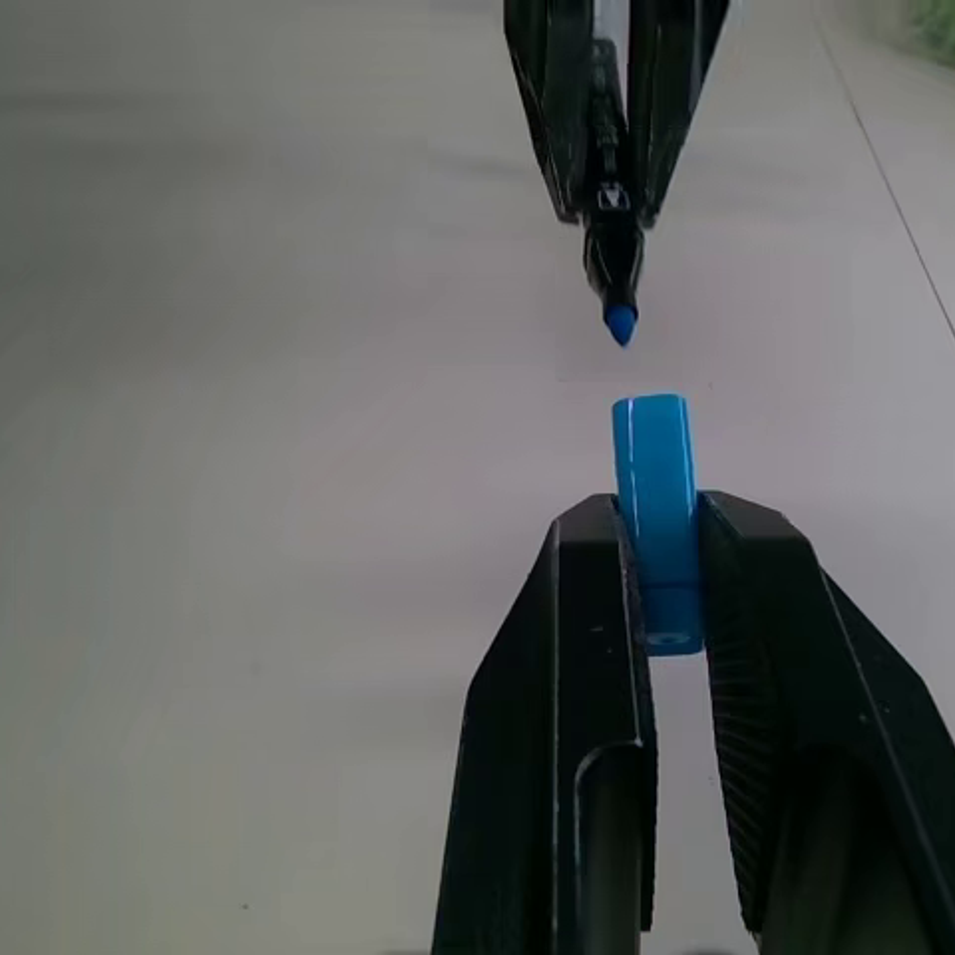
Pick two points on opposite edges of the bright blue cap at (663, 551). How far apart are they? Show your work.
Real span: about 3.2 cm
Edges: (648, 397), (674, 656)
Apparent span = sqrt((674 - 648)^2 + (656 - 397)^2) = 260 px
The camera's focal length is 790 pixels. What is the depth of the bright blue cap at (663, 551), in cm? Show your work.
Distance = focal length * real span / apparent span = 790 * 3.2 / 260 = 9.7 cm
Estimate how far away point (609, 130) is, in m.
0.147
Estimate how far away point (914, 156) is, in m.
0.403
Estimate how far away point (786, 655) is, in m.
0.066
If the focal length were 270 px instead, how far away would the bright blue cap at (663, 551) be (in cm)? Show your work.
Distance = focal length * real span / apparent span = 270 * 3.2 / 260 = 3.3 cm
